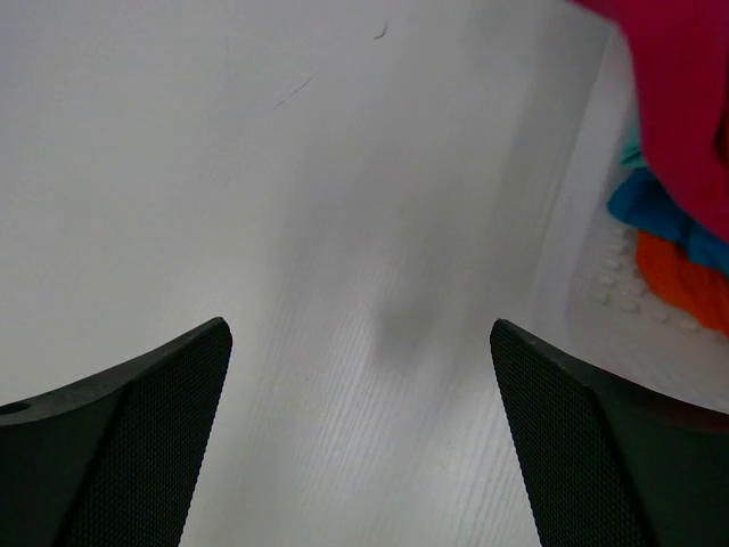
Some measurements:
Looking at pixel (197, 426) and pixel (669, 283), what sits nearer the lens is pixel (197, 426).
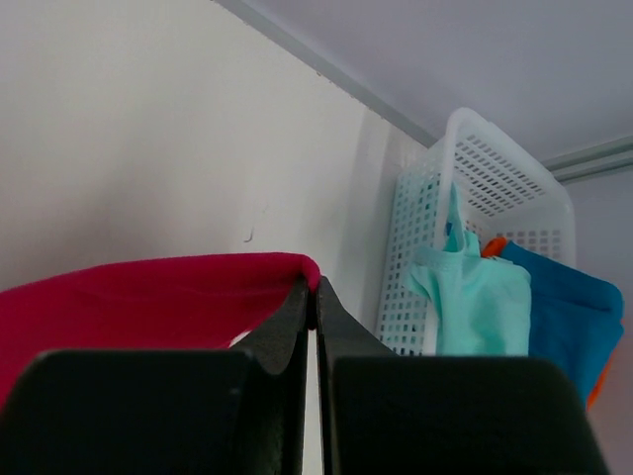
Looking at pixel (380, 237) and pixel (71, 77), what sits nearer the lens is pixel (71, 77).
